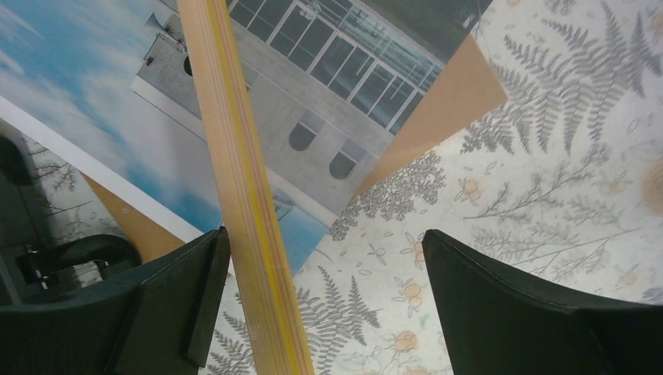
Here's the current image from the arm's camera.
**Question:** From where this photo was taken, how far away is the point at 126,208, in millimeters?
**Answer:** That's 260 mm.

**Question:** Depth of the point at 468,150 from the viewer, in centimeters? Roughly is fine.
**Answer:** It's about 25 cm away.

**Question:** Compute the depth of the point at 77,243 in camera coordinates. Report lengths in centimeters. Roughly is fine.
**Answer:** It's 24 cm away.

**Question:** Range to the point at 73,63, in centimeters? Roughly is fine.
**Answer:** Close to 25 cm.

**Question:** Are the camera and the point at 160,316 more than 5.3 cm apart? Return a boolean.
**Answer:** True

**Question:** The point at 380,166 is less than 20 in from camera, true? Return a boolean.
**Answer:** True

